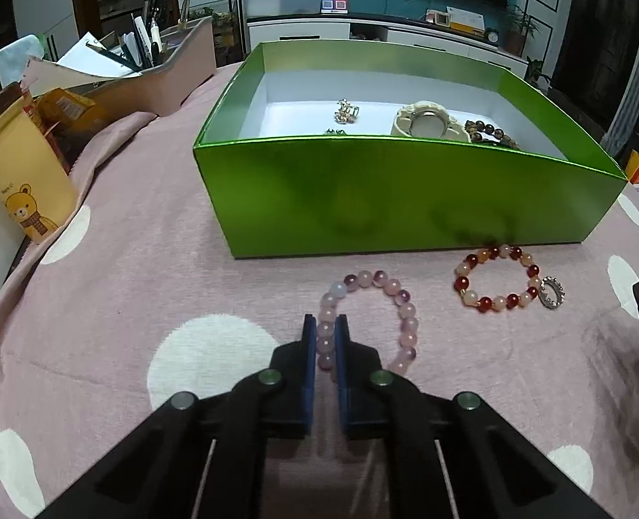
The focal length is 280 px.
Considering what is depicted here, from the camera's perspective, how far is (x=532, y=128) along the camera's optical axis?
0.659 feet

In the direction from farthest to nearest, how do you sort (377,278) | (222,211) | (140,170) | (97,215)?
(140,170) > (97,215) > (377,278) > (222,211)

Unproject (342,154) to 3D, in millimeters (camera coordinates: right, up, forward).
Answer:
(8, 39, 100)

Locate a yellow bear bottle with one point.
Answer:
[25,181]

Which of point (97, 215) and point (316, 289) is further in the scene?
point (97, 215)

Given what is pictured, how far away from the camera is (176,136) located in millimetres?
236

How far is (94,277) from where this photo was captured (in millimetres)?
143

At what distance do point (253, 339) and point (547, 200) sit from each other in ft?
0.580

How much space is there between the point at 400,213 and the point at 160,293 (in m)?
0.134

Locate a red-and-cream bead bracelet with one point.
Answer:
[462, 284]

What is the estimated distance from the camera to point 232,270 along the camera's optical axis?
14.9cm

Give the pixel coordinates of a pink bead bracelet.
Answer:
[404,309]

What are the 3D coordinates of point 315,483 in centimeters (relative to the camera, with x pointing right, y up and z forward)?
(-0.2, -9.2, 8.9)

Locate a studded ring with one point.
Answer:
[545, 282]

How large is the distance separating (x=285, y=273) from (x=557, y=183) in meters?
0.160

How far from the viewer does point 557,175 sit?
104mm

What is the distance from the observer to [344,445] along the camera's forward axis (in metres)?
0.099

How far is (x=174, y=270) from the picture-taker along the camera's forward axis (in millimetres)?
148

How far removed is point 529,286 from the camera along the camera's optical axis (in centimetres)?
14.0

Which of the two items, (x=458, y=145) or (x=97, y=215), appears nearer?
(x=458, y=145)

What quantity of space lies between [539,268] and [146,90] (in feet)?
1.362
